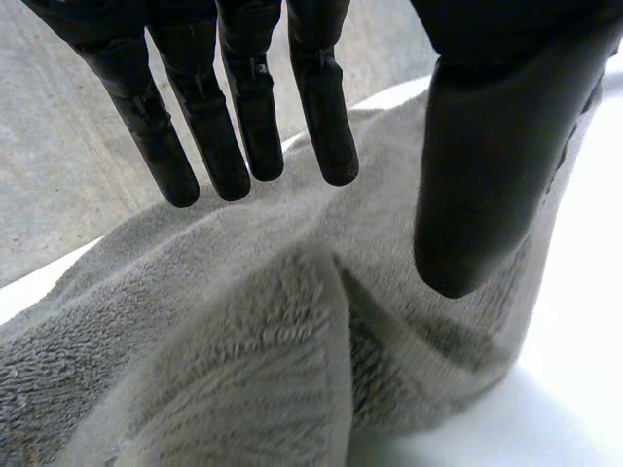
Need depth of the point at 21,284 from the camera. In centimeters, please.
51 centimeters
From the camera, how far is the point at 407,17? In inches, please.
36 inches
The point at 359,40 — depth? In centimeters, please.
84 centimeters
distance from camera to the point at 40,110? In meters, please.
0.52 meters
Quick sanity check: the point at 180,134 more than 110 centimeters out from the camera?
No
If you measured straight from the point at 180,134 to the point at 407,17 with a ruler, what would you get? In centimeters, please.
64 centimeters
